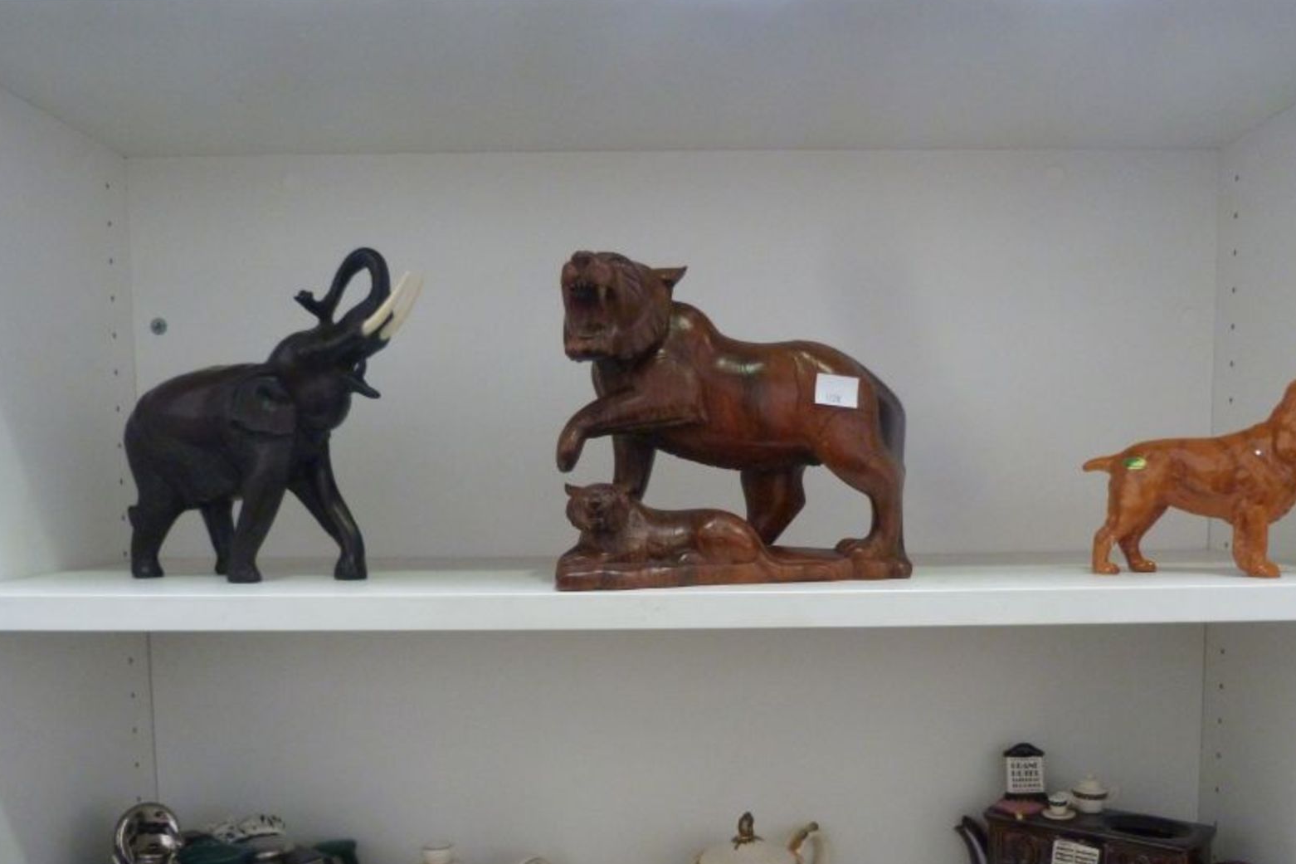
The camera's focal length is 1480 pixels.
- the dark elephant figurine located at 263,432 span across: 18.6 cm
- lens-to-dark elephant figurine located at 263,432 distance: 102.5 cm
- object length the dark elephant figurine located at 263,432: 28.1 cm
